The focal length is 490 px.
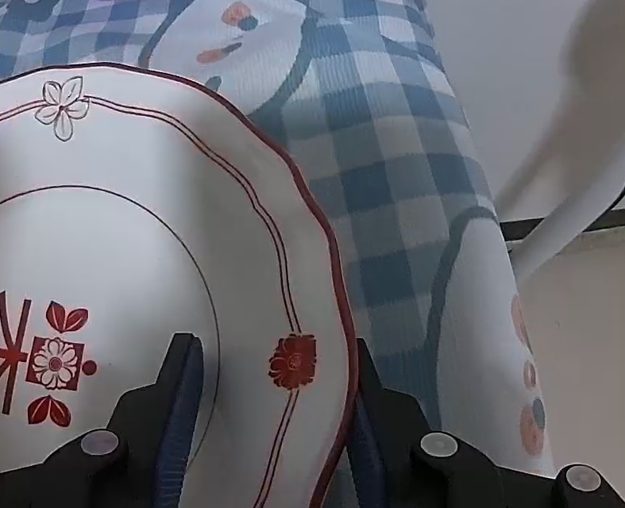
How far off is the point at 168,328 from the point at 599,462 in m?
0.983

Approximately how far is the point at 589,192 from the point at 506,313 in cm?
35.3

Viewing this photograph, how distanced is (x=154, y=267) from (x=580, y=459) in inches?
37.69

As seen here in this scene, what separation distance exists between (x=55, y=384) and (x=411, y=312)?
0.342ft

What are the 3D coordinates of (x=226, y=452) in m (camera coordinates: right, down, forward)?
(-0.020, 0.048, 0.109)

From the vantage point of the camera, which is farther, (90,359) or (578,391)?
(578,391)

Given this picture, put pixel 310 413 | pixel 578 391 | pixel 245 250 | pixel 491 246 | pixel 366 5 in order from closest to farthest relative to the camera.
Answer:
pixel 310 413, pixel 245 250, pixel 491 246, pixel 366 5, pixel 578 391

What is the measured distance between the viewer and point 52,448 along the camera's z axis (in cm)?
11.5

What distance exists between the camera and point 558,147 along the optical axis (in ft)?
2.050

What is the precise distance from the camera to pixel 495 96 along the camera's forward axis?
512mm

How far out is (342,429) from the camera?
3.68 inches

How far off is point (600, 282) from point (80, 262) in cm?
105.7

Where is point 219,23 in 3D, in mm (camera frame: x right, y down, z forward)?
(-37, -95, 182)

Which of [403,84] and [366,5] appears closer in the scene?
[403,84]

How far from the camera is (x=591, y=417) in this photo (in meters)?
0.821

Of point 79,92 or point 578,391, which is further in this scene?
point 578,391

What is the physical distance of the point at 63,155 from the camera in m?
0.138

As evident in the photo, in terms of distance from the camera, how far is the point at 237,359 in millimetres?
117

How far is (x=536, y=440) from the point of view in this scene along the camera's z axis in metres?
0.126

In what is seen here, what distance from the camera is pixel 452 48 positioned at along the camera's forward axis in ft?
1.432

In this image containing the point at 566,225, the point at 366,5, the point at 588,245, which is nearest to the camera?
the point at 366,5

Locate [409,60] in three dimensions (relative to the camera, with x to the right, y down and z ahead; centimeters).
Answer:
(3.7, -7.1, 17.0)

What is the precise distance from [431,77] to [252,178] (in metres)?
0.091
